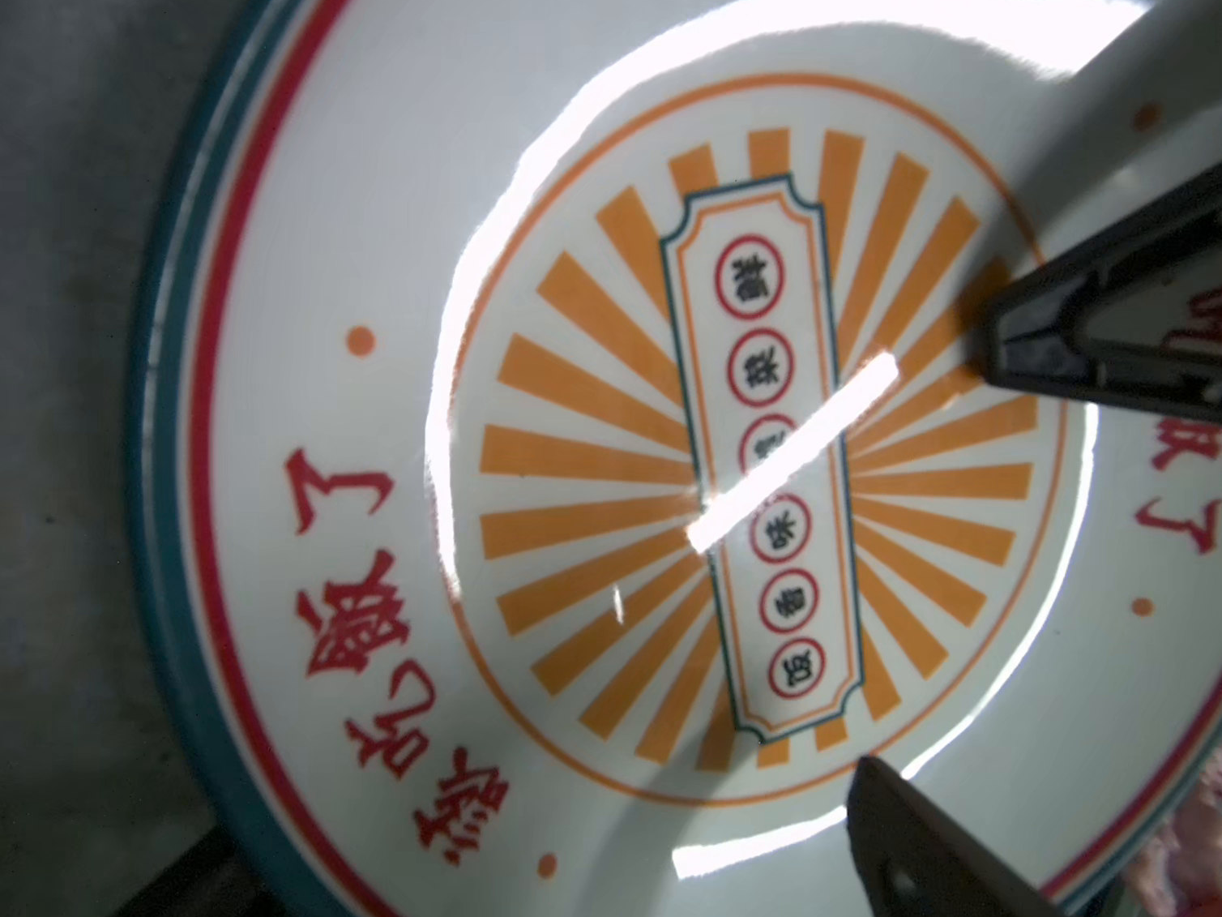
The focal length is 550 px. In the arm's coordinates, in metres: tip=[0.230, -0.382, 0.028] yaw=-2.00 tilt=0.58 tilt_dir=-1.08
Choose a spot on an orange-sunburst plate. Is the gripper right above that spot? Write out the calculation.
Orange-sunburst plate: at (407, 306)
Where the gripper would land: (570, 766)
Offset right in the picture ≈ -0.029 m
Offset up in the picture ≈ 0.073 m
Picture right, in the arm's axes = (cos(yaw), sin(yaw)) = (cos(-2.00), sin(-2.00)) = (-0.416, -0.909)
Picture up, in the arm's axes = (-sin(yaw), cos(yaw)) = (0.909, -0.416)
Move = offset right * picture right + offset up * picture up = -0.029 * (-0.416, -0.909) + 0.073 * (0.909, -0.416) = (0.078, -0.004) m
New position = tip + move = (0.230, -0.382) + (0.078, -0.004) = (0.308, -0.386) m
Length of the move = sqrt(0.078^2 + (-0.004)^2) = 0.078 m
Lined up (within 0.02 m)? 0.078 >= 0.02, so no
